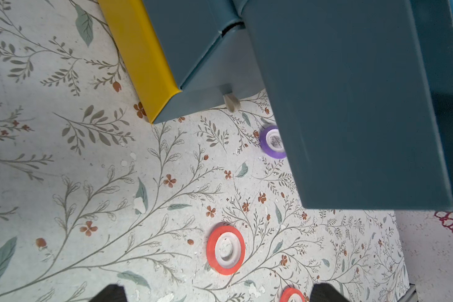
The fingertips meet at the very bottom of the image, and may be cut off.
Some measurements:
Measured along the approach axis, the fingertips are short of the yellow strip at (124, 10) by 0.159 meters.
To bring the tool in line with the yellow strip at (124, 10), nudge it left.
